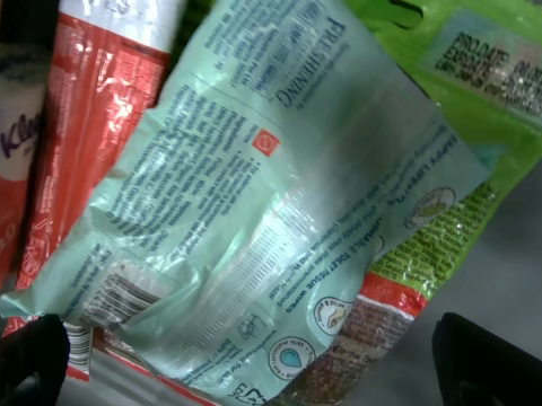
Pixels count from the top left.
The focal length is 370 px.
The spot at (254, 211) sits 91 millimetres from the camera.
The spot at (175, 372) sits 101 millimetres from the camera.
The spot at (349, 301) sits 93 millimetres from the camera.
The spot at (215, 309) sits 95 millimetres from the camera.
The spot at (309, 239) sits 89 millimetres from the camera.
